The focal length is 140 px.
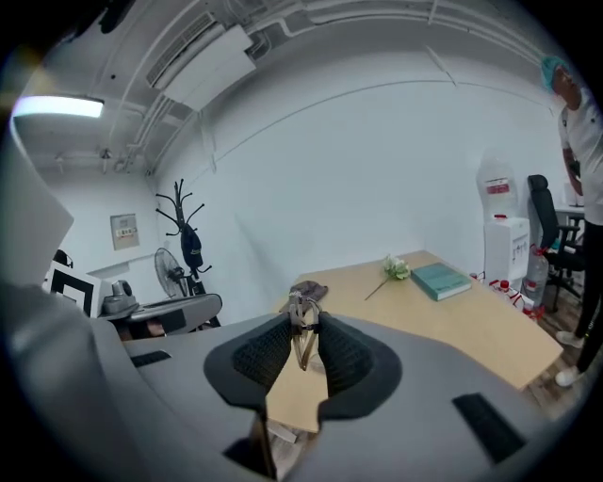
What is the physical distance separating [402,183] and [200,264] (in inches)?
67.26

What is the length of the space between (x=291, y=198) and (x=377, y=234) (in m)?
0.803

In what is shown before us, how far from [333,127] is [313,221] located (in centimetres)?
86.9

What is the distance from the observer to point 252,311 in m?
1.679

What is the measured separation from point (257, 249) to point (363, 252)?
103.9cm

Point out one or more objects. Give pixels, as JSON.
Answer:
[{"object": "thin dark wire-framed glasses", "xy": [302, 324]}]

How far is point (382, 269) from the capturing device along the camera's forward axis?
871 millimetres

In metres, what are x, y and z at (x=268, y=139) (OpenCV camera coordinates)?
(-0.358, -1.039, 1.263)

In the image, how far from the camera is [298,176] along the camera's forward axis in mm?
1219

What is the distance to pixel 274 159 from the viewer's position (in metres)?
1.270

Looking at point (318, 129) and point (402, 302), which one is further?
point (318, 129)

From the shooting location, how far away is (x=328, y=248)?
1226 mm

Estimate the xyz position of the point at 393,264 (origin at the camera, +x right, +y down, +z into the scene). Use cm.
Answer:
(48.6, 12.3, 69.3)

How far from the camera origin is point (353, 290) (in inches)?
29.01

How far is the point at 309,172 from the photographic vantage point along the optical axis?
1180 mm

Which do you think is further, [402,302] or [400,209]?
[400,209]

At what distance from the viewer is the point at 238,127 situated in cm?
136.1

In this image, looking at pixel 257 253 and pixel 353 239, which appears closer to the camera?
pixel 353 239
